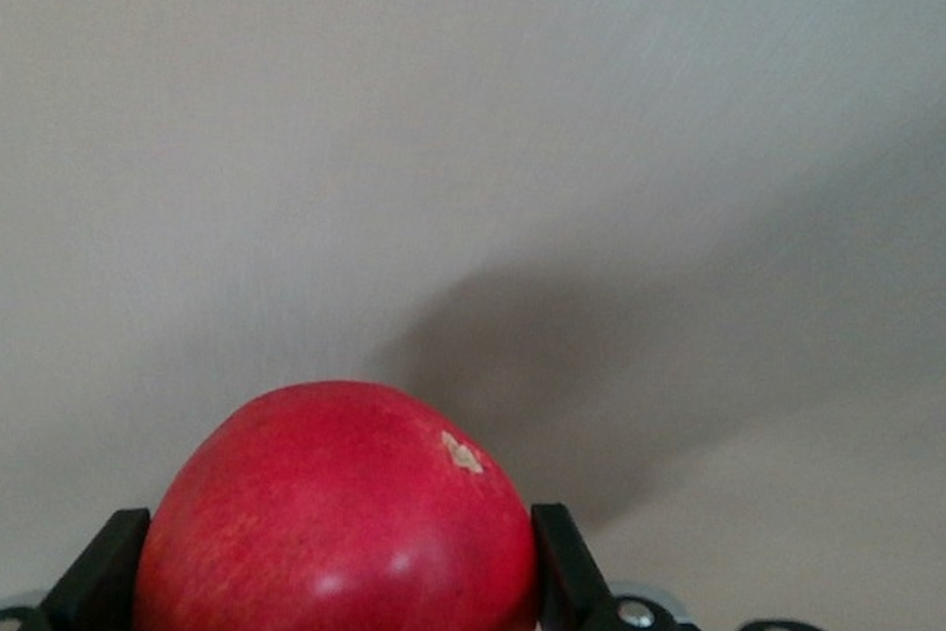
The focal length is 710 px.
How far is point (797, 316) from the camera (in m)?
0.178
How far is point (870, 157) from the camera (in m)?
0.169
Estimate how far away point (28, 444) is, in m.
0.246
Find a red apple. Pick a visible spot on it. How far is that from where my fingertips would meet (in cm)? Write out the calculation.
Where the fingertips would meet: pixel (342, 524), depth ≈ 16.4 cm
Red apple: pixel (338, 551), depth ≈ 11.6 cm
Forward = object depth - fingertip depth = 11.6 - 16.4 = -4.8 cm
Right of the fingertips ≈ 0.2 cm
Down from the fingertips ≈ -1.3 cm
Total distance = sqrt(forward^2 + right^2 + down^2) = sqrt((-4.8)^2 + 0.2^2 + (-1.3)^2) = 5.0 cm
